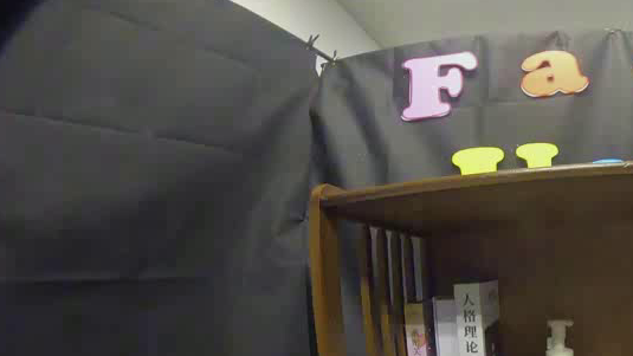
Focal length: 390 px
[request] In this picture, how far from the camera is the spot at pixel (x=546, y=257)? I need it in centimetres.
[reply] 54
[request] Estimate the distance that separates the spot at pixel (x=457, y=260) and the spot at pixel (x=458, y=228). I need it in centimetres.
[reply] 9
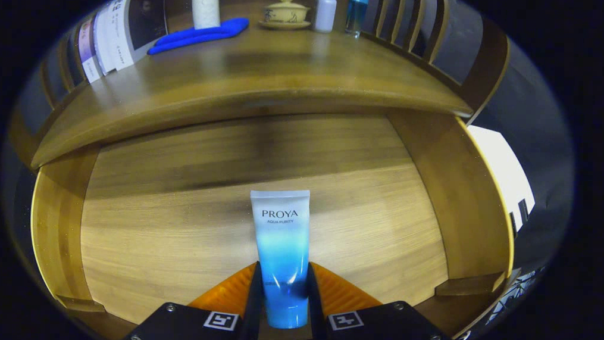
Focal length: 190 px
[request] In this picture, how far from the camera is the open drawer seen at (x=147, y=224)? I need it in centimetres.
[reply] 16
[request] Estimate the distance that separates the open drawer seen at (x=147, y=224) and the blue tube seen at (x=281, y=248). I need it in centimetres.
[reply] 16
